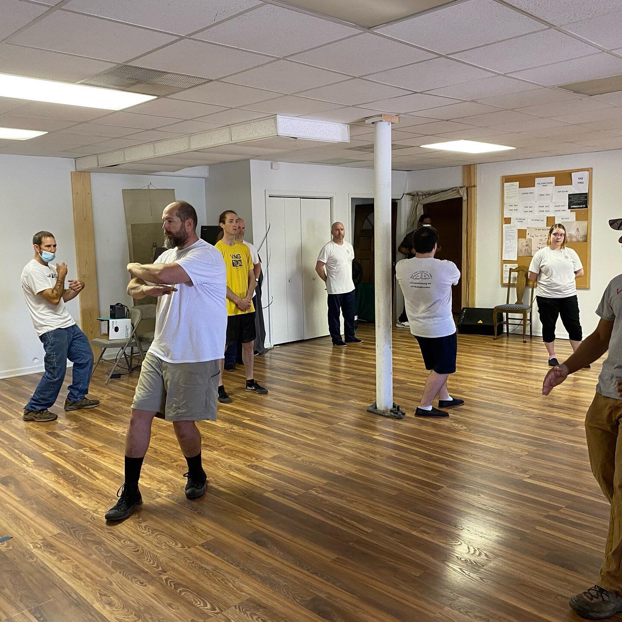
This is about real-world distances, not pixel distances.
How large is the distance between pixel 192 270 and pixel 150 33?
1.20m

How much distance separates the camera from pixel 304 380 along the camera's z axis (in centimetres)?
657

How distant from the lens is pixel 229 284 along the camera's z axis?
18.4 ft

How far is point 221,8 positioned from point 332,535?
2569 millimetres

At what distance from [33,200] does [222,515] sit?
5.40 meters

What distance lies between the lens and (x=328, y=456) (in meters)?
4.30

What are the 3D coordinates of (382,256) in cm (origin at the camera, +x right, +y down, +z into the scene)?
(61, -46, 523)

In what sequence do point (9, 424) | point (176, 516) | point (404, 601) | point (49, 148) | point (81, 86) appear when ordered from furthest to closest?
point (49, 148) > point (9, 424) > point (81, 86) > point (176, 516) > point (404, 601)

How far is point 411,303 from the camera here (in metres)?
4.98

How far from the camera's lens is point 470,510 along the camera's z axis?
3.40 metres

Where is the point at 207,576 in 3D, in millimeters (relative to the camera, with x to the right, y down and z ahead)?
(-464, 1193, 2787)

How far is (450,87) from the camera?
14.4 feet

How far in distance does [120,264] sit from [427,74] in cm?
546

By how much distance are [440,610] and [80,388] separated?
4.17 metres

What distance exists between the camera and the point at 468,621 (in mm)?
2416

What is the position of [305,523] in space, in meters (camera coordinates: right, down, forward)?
(-0.03, 1.13, 3.29)

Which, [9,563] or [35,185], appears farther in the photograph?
[35,185]

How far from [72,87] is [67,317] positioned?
2.05 m

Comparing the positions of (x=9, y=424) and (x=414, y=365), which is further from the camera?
(x=414, y=365)

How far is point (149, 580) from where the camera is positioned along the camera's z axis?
2.77 metres

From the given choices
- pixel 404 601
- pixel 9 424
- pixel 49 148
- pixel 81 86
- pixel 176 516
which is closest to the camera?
pixel 404 601

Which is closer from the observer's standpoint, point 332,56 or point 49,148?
point 332,56

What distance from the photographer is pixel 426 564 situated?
2854mm
